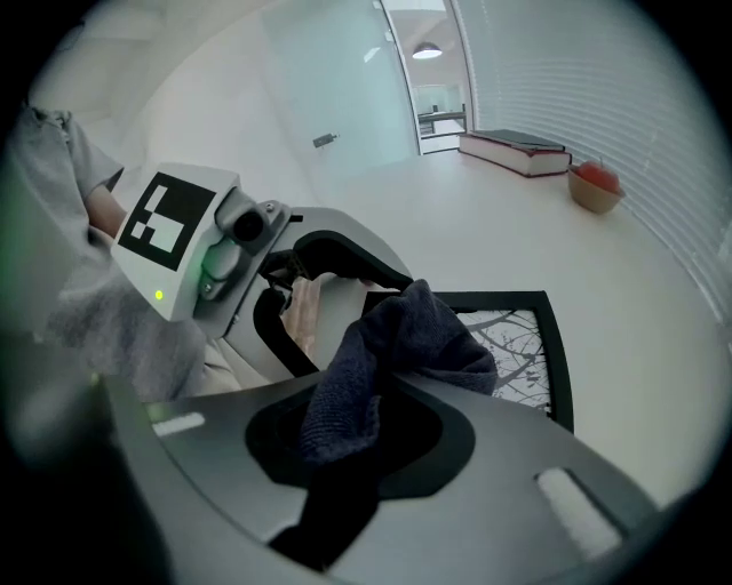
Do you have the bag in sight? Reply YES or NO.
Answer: NO
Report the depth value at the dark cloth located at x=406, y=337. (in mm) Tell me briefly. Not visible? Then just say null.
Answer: Depth: 104 mm.
